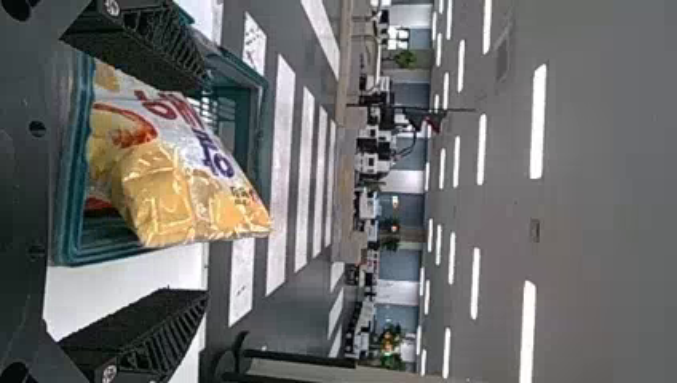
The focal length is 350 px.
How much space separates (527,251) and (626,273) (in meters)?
1.701

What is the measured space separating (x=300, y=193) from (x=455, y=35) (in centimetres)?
752.4

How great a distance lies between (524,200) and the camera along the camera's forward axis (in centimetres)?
421.4

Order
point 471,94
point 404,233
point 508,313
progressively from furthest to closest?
point 404,233 → point 471,94 → point 508,313

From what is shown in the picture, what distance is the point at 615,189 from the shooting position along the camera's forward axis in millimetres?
2515

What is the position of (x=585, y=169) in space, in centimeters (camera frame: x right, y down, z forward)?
(209.7, -17.0, 292.1)

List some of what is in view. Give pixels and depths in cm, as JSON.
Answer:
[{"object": "bag", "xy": [192, 200], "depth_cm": 25.9}]

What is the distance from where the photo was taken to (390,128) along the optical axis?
10.208m

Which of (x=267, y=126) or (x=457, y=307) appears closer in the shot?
(x=267, y=126)

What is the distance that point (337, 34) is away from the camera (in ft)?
20.346

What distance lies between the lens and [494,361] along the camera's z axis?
16.190ft

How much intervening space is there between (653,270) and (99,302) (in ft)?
9.245

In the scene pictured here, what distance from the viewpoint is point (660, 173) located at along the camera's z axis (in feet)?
6.892

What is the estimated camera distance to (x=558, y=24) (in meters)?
3.575

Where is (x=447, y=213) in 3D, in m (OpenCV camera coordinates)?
(2.947, 0.626, 9.350)

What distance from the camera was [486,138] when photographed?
6.099m

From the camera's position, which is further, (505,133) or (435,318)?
(435,318)

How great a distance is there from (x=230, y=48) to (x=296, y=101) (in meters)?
1.586
